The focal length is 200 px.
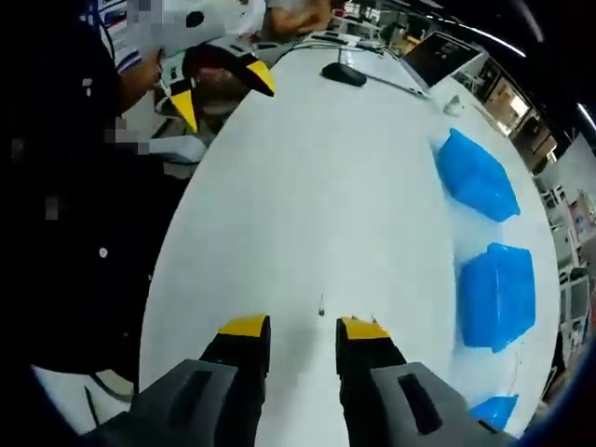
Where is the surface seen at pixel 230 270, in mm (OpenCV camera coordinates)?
(-61, 38, 160)

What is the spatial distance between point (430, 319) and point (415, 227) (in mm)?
104

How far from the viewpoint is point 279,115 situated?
0.25 metres

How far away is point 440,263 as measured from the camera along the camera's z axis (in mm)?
181

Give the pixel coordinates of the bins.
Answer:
(477, 178)

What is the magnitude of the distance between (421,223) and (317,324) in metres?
0.16

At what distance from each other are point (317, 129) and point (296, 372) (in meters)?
0.28

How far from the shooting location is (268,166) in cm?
20.9

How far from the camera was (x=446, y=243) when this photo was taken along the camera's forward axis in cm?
19.2

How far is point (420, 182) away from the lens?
0.747 feet

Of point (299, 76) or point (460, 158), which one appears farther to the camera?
point (299, 76)

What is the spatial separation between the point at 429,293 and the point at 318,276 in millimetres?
122

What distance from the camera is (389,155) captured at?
24.0 centimetres

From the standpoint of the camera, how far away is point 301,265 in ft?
0.55

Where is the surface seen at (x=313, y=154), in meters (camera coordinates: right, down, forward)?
(0.014, -0.086, 0.224)

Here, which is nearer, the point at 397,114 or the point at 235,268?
the point at 235,268

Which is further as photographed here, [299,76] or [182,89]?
[299,76]

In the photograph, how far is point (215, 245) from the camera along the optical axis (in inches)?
6.58
